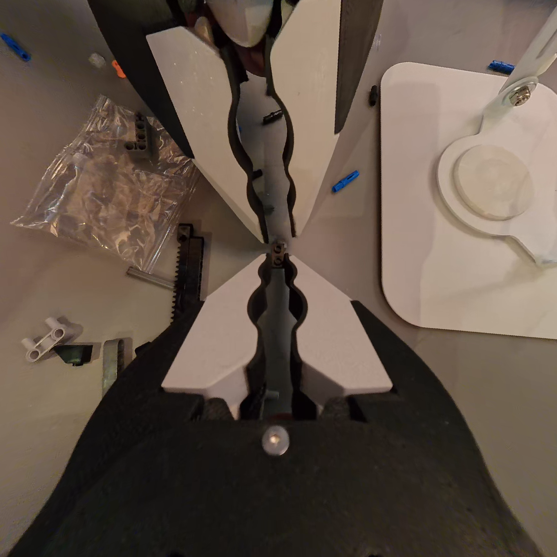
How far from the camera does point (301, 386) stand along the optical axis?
0.246 ft

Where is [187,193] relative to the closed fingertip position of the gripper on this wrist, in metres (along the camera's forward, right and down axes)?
(0.015, -0.066, -0.046)

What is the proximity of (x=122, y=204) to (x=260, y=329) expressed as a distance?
0.417 feet

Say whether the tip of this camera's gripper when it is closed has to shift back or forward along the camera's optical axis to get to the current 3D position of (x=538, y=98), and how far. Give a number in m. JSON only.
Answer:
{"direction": "forward", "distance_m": 0.055}

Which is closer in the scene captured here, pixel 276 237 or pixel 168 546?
pixel 168 546

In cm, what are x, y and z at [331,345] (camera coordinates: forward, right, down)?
(7.6, 1.7, 2.2)

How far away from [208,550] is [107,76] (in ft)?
0.903

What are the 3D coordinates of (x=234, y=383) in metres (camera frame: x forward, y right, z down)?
(0.067, -0.013, 0.030)

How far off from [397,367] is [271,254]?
10.1 cm

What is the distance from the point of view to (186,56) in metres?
0.084

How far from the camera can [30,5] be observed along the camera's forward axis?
0.188 metres

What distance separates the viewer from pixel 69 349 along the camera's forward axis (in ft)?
0.442

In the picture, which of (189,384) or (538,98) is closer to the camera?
(189,384)

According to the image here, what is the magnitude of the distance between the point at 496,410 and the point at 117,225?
11.06 inches

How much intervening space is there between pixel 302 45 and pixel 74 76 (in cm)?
20.3

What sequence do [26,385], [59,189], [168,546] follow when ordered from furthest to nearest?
[59,189] → [26,385] → [168,546]

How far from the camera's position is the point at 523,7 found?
0.772 ft

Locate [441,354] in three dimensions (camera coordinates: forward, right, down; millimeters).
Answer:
(159, 112, 52)

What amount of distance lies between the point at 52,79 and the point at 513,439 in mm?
412

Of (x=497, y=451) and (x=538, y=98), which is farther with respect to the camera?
(x=538, y=98)

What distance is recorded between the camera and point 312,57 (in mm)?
85

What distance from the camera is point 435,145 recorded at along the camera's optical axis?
190mm

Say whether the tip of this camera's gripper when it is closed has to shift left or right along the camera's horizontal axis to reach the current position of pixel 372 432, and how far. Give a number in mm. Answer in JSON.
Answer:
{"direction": "right", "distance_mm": 20}

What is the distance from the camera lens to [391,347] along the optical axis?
76 mm

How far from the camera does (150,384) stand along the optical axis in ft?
0.209

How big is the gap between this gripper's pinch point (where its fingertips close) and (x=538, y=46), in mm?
221

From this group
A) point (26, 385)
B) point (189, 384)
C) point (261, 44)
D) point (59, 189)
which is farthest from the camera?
point (59, 189)
